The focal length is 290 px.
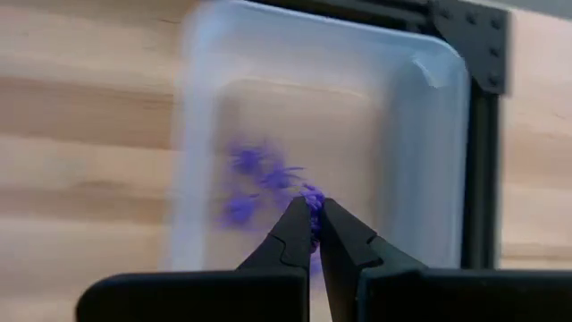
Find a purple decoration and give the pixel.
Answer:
[314, 199]

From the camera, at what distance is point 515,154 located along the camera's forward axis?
0.217 m

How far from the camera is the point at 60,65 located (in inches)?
6.41

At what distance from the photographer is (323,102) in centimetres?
19.0

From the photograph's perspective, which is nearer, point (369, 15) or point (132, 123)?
point (132, 123)

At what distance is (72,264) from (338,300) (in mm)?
158

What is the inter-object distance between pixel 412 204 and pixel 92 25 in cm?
22.3

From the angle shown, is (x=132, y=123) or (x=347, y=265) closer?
(x=347, y=265)

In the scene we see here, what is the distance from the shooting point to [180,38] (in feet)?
0.577

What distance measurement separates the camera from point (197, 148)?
0.174m

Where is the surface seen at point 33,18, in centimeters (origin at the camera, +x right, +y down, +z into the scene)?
(-14.5, -8.0, 16.2)

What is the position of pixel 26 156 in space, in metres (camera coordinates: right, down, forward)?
(-0.145, -0.002, 0.157)

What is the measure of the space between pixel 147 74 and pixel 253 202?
99 mm

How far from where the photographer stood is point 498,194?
196 mm

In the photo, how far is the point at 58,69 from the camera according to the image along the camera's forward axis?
0.163 meters

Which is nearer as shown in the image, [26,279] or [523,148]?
[26,279]

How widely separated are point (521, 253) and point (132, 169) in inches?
10.77

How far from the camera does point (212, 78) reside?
7.01 inches
